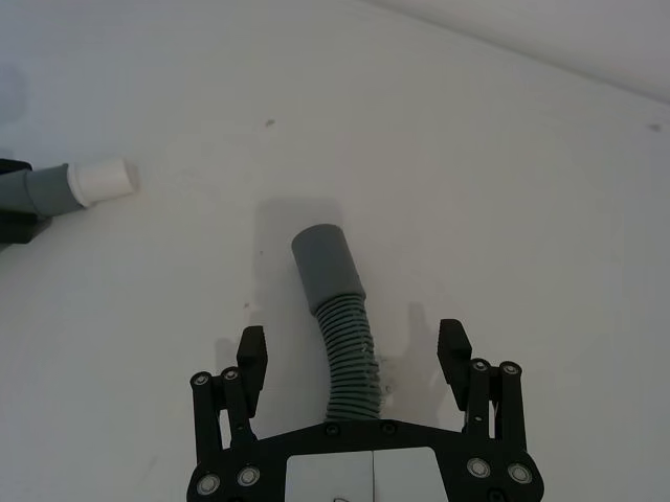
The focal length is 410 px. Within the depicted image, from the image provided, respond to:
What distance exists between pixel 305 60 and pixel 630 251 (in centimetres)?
26.4

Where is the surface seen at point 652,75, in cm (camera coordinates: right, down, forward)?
(24.9, -13.9, 32.2)

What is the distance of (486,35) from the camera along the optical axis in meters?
0.34

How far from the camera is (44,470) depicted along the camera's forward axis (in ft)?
0.65

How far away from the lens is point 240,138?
0.28 meters

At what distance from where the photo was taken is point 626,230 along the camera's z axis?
0.27 metres

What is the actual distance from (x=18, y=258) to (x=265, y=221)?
14.6 centimetres

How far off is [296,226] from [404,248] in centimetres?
6.9

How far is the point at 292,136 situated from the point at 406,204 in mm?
91

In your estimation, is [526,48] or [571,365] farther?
[526,48]

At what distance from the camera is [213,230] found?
0.25 m

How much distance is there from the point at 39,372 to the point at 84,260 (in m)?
0.07

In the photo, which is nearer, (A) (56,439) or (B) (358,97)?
(A) (56,439)

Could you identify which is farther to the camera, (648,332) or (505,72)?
(505,72)

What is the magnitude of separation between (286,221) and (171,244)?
71 millimetres

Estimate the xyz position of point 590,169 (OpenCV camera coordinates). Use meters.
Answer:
(0.181, -0.058, 0.290)

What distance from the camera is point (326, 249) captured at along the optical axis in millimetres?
206

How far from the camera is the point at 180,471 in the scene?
0.20 metres

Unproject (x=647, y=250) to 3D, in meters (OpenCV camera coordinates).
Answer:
(0.205, 0.000, 0.269)

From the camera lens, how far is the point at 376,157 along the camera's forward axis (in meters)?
0.28

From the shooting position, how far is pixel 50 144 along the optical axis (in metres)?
0.27
